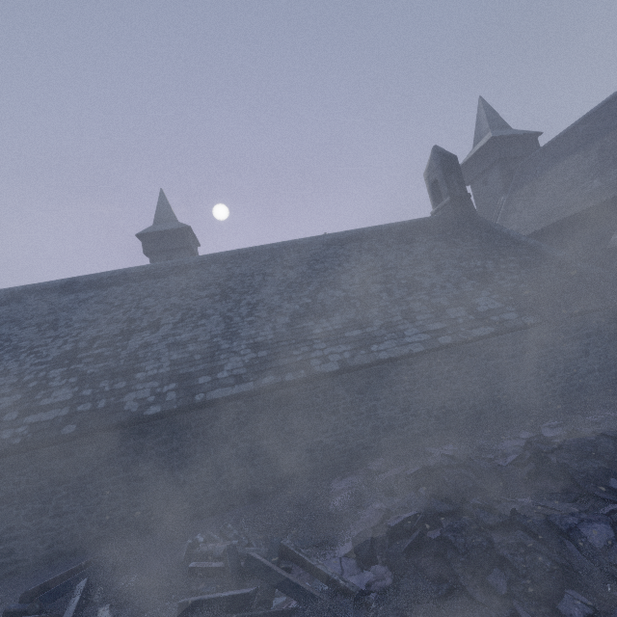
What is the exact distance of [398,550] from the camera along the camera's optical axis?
4871 mm

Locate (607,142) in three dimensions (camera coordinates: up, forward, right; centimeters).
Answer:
(851, 1579, 1532)

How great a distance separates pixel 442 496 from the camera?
18.7ft

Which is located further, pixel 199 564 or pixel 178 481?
pixel 178 481

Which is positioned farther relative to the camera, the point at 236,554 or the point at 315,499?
the point at 315,499

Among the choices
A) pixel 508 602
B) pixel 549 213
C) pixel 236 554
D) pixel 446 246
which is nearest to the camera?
pixel 508 602

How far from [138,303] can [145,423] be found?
19.7ft

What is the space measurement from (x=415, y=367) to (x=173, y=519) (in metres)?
7.52

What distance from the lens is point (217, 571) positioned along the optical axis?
5207 mm

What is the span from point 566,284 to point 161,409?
13.7 meters

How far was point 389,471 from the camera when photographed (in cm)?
771

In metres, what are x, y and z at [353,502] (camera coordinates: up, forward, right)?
(-4.04, 6.42, 0.93)

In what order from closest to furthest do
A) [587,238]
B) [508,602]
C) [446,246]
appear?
[508,602] < [446,246] < [587,238]

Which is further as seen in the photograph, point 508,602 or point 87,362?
point 87,362

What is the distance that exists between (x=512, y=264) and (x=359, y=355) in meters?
8.37

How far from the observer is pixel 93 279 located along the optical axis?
14.3 metres

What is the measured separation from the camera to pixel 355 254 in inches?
564

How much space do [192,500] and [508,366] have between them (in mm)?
9949

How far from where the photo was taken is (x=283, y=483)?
832cm

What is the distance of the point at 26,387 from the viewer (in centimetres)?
902

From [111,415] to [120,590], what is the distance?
12.7 feet

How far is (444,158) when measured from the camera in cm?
1705

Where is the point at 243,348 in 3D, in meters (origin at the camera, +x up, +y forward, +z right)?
(-1.26, 9.70, -2.05)
